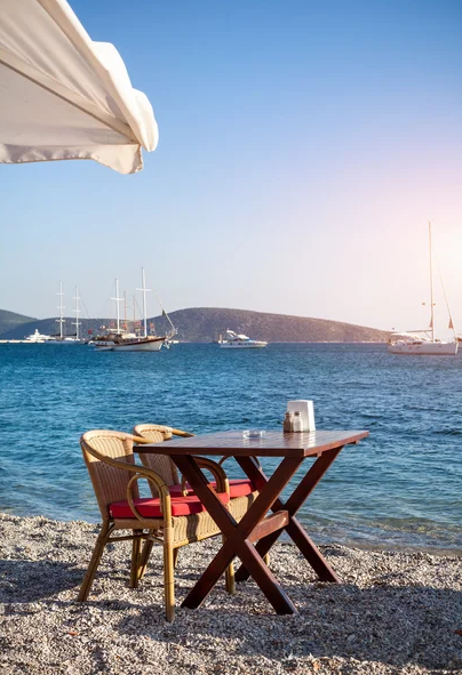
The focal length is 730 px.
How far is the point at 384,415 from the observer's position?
19.5 meters

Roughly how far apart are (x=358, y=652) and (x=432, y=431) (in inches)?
527

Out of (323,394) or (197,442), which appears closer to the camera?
(197,442)

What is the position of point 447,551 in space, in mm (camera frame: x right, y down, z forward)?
(1692, 1670, 5725)

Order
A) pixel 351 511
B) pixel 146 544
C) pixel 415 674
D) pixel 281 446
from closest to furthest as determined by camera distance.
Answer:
1. pixel 415 674
2. pixel 281 446
3. pixel 146 544
4. pixel 351 511

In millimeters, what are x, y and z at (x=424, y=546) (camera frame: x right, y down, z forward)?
(1554, 1678, 5877)

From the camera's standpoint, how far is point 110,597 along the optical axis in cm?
355

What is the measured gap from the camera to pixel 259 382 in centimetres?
3665

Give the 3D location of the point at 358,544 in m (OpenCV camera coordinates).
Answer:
(1.03, 1.67, 5.92)

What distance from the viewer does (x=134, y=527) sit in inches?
133

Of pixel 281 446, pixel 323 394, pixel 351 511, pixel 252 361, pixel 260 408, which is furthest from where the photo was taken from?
pixel 252 361

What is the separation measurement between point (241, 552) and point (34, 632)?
934 millimetres

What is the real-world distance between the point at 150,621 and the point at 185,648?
37 cm

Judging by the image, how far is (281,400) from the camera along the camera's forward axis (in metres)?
26.2

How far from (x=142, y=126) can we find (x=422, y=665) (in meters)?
2.18

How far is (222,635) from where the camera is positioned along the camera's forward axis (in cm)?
300

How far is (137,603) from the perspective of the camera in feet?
11.3

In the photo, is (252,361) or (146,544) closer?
(146,544)

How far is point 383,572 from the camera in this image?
4.18 m

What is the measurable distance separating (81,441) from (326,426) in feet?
45.8

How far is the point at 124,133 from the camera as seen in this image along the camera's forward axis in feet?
9.01

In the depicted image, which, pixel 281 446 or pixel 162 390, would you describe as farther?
pixel 162 390

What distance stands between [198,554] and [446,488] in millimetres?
4961
